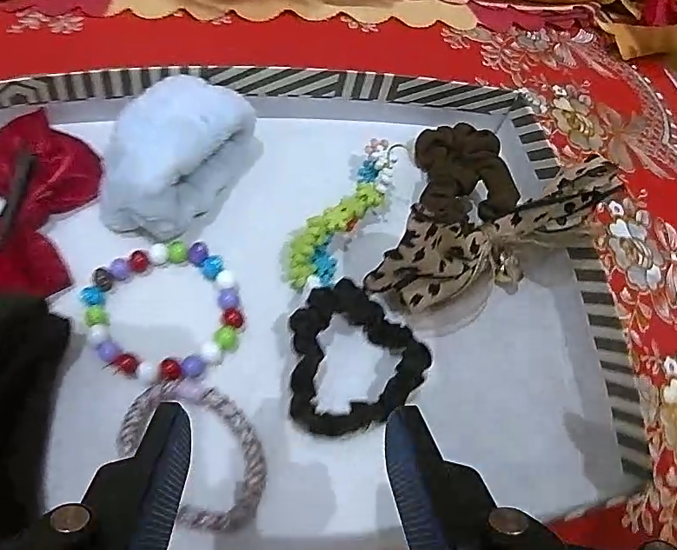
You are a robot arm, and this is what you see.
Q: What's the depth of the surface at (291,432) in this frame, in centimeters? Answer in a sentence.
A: The surface at (291,432) appears at a camera distance of 21.0 cm.
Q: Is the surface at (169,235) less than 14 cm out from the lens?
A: Nope
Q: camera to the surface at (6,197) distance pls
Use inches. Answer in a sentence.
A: From where the picture was taken, the surface at (6,197) is about 8.9 in away.
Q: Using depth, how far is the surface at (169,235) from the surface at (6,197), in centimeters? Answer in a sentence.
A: Measured in 3D, the distance from the surface at (169,235) to the surface at (6,197) is 9.3 cm.
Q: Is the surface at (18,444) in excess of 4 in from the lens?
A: Yep
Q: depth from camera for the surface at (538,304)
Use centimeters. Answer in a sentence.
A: The z-distance from the camera to the surface at (538,304) is 26.6 cm.
